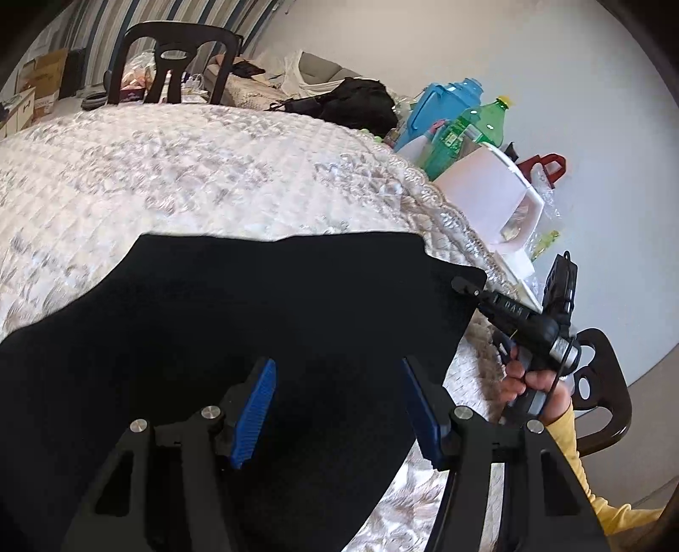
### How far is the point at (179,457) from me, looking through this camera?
around 2.4 in

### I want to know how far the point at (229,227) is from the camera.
around 8.5 in

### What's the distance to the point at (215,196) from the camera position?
around 9.1 in

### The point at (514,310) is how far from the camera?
around 8.5 in

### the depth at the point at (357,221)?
around 13.2 in

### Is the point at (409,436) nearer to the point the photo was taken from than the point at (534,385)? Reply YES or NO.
YES

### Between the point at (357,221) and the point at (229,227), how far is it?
around 6.9 in

